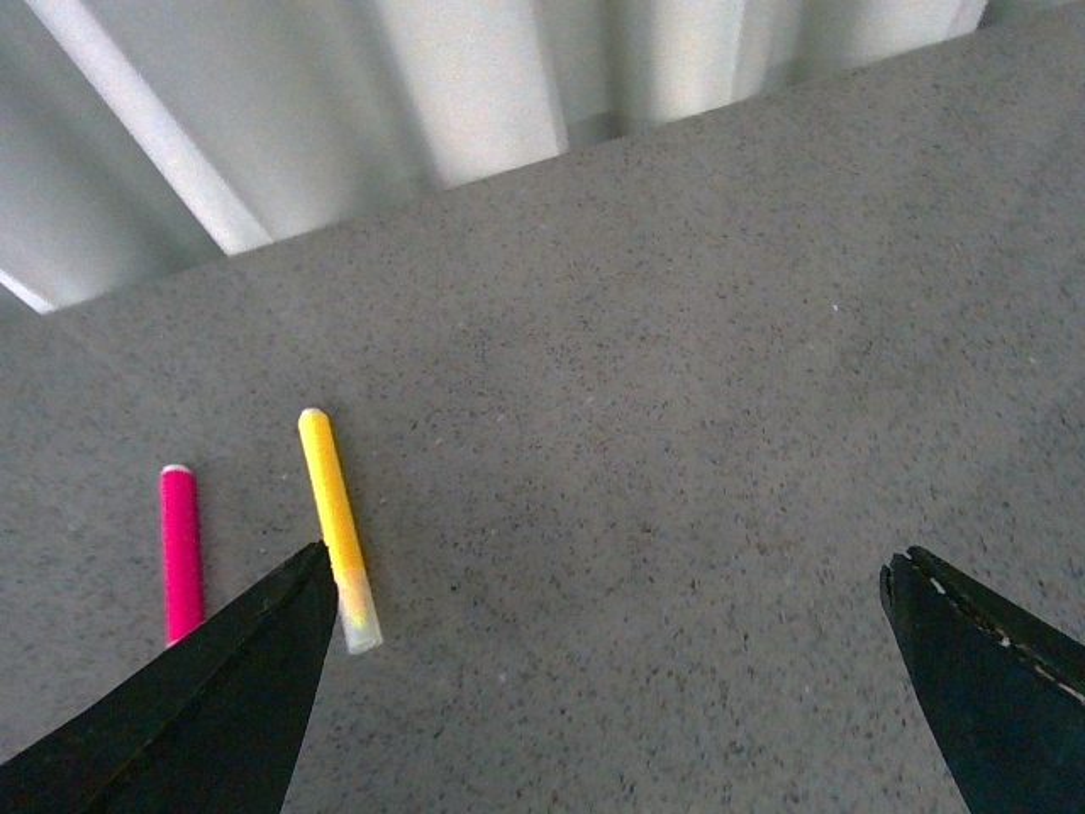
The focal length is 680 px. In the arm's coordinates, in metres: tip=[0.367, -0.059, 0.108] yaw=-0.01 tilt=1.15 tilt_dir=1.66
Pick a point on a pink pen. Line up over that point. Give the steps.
Pink pen: at (182, 580)
Where the gripper would land: (668, 766)
Gap right in the picture ≈ -0.237 m
Gap up in the picture ≈ 0.085 m
Picture right, in the arm's axes = (cos(yaw), sin(yaw)) = (cos(-0.01), sin(-0.01)) = (1.000, -0.010)
Picture up, in the arm's axes = (-sin(yaw), cos(yaw)) = (0.010, 1.000)
Move = gap right * picture right + gap up * picture up = -0.237 * (1.000, -0.010) + 0.085 * (0.010, 1.000) = (-0.236, 0.087) m
New position = tip + move = (0.367, -0.059) + (-0.236, 0.087) = (0.131, 0.028) m
Length of the move = sqrt((-0.236)^2 + 0.087^2) = 0.252 m
Lined up before the move (within 0.02 m)? 0.252 >= 0.02, so no
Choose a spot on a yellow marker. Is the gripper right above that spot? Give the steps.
Yellow marker: at (326, 473)
Where the gripper would land: (668, 766)
Gap right in the picture ≈ -0.161 m
Gap up in the picture ≈ 0.133 m
Picture right, in the arm's axes = (cos(yaw), sin(yaw)) = (cos(-0.01), sin(-0.01)) = (1.000, -0.010)
Picture up, in the arm's axes = (-sin(yaw), cos(yaw)) = (0.010, 1.000)
Move = gap right * picture right + gap up * picture up = -0.161 * (1.000, -0.010) + 0.133 * (0.010, 1.000) = (-0.160, 0.135) m
New position = tip + move = (0.367, -0.059) + (-0.160, 0.135) = (0.207, 0.076) m
Length of the move = sqrt((-0.160)^2 + 0.135^2) = 0.209 m
Lined up (within 0.02 m)? 0.209 >= 0.02, so no
